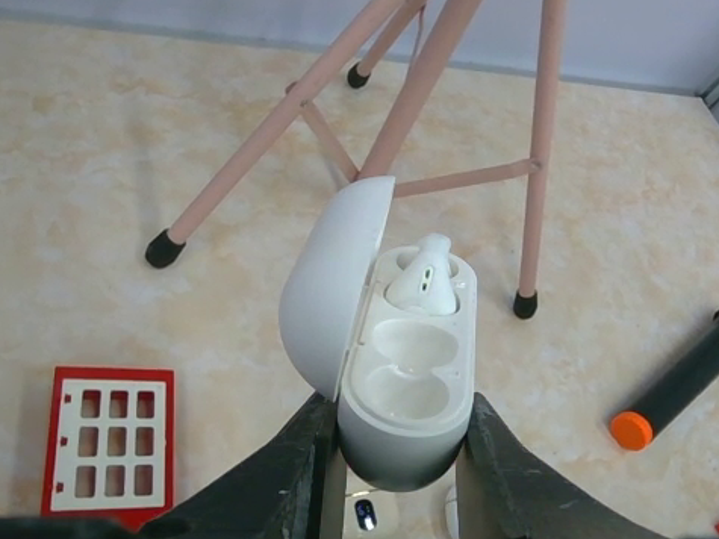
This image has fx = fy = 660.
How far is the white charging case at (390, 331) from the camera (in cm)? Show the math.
Actual span ≈ 5.3 cm
Opposite edges: (324, 210), (457, 452)
Apparent span = sqrt((457 - 324)^2 + (452 - 210)^2) = 276 px
Depth = focal length * actual span / apparent span = 660 * 5.3 / 276 = 12.7 cm
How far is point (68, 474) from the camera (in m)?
0.336
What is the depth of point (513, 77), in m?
0.764
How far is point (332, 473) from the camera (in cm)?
11.1
